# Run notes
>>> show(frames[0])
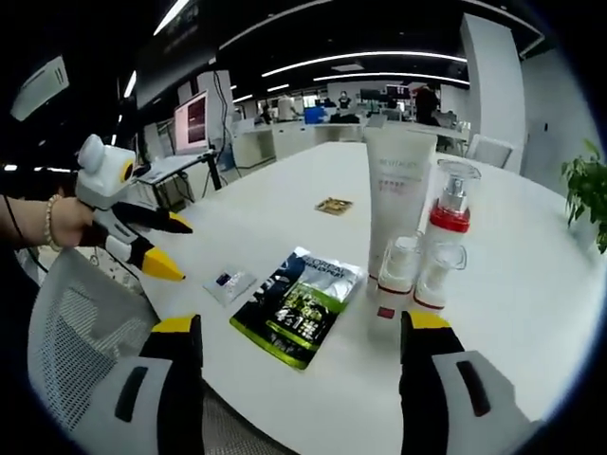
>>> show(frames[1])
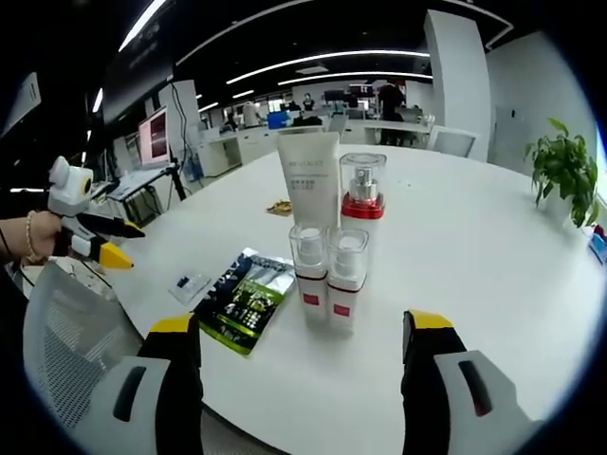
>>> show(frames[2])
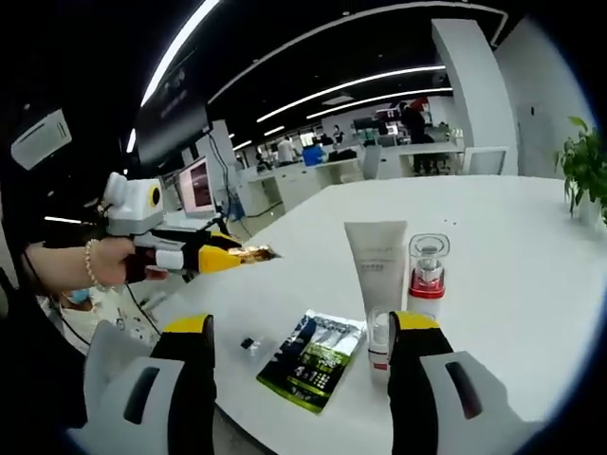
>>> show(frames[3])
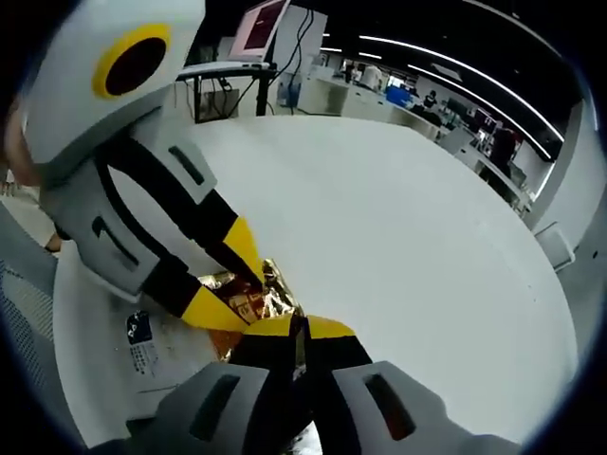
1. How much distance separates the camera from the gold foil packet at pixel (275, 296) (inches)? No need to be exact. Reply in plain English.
The estimated depth of the gold foil packet at pixel (275, 296) from the camera is 5 inches.
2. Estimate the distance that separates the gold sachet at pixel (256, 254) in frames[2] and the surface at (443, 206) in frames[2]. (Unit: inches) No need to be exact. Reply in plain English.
Measured in 3D, the distance from the gold sachet at pixel (256, 254) in frames[2] to the surface at (443, 206) in frames[2] is 25 inches.
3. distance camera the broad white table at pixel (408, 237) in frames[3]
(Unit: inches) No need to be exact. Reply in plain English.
Seen from the camera, the broad white table at pixel (408, 237) in frames[3] lies at a depth of 8 inches.
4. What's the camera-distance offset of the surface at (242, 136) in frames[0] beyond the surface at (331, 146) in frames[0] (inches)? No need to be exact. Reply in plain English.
The offset in depth of the surface at (242, 136) in frames[0] relative to the surface at (331, 146) in frames[0] is 92 inches.
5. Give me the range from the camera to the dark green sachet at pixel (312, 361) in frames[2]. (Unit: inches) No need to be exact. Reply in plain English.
Relative to the camera, the dark green sachet at pixel (312, 361) in frames[2] sits at a depth of 9 inches.
